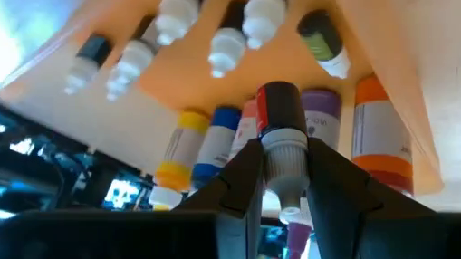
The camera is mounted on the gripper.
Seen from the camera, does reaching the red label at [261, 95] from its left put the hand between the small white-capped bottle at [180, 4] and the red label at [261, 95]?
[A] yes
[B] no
[A]
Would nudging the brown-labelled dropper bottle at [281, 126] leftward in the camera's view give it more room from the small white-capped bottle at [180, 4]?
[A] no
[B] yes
[A]
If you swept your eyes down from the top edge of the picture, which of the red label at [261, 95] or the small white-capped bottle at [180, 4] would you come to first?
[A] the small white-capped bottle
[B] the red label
[A]
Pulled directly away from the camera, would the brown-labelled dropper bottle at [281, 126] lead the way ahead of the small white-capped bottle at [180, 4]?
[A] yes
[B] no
[B]
